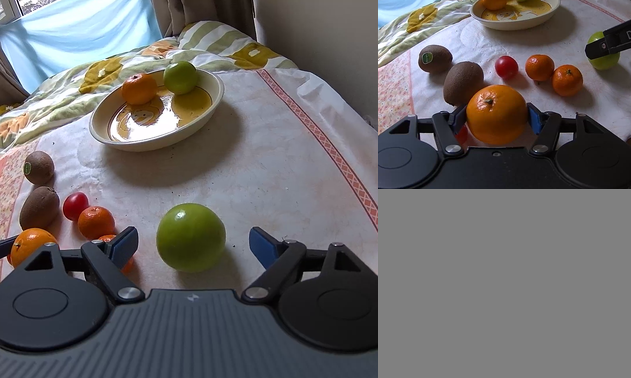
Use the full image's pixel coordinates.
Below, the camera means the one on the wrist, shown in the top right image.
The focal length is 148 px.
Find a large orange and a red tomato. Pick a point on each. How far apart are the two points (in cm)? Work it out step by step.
Large orange: at (495, 109), depth ≈ 11.6 cm
Red tomato: at (506, 67), depth ≈ 19.0 cm
Difference in the image plane ≈ 4.0 cm
Depth difference = 19.0 - 11.6 = 7.4 cm
Distance = √(difference in the image plane² + depth difference²) = √(4.0² + 7.4²) = 8.4 cm
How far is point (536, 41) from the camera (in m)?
0.241
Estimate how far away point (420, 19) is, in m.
0.829
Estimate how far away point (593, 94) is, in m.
0.156
